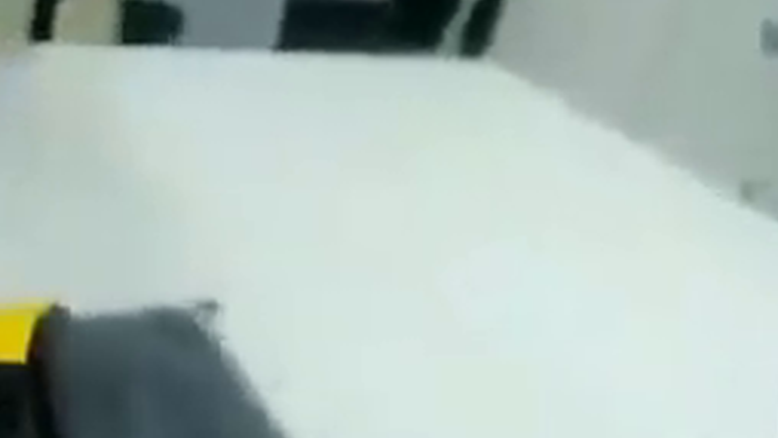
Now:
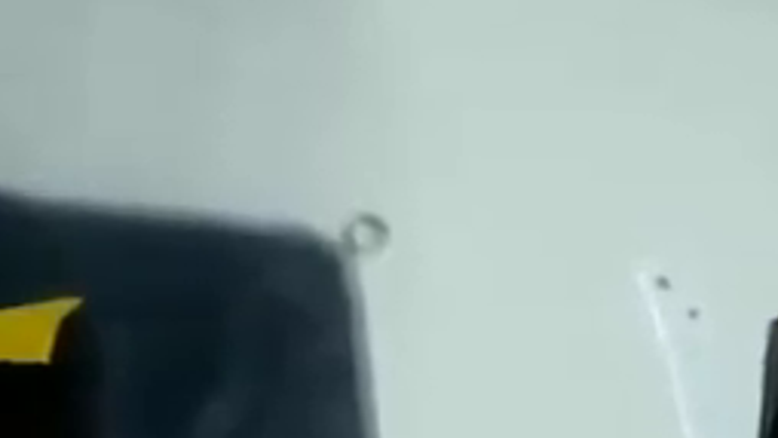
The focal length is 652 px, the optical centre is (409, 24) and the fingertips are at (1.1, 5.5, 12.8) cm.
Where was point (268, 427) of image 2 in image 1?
out of view
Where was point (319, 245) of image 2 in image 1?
[183, 319]
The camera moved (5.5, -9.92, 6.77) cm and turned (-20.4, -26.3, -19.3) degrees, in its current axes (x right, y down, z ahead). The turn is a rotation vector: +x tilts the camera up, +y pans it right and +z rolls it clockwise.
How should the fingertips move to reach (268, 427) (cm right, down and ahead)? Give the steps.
In image 1: out of view, so can't triangulate
Depth by eye ≈ 24.4 cm
Right of the camera ≈ -6.3 cm
Down from the camera ≈ 17.8 cm
Offset = (right, down, depth) − fingertips = (-6.3, 17.8, 24.4) − (1.1, 5.5, 12.8) = (-7.4, 12.3, 11.6) cm
Would the fingertips close on that exact spot? no
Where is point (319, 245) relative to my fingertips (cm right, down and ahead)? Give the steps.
In image 1: (183, 319)
Lens distortion: large, but it mostly cancels out here
Without the rotation = (183, 319) rotated by (20.4, 26.3, 19.3) degrees = (457, 29)
Shift in y = 29 − 245 = -216 px
Pixels from centre = 29 − 24 = 5 px
Depth = (focal length × move down − pixels from centre × move ahead) / shift = (652 × (-9.92) − 5 × 6.77) / (-216) = (-6467.84 − 33.85) / (-216) = -6501.69 / (-216) = 30.1 cm
Right of the camera ≈ -4.4 cm
Down from the camera ≈ 10.7 cm
Offset = (right, down, depth) − fingertips = (-4.4, 10.7, 30.1) − (1.1, 5.5, 12.8) = (-5.5, 5.2, 17.3) cm
Would the fingertips close on that exact spot? no
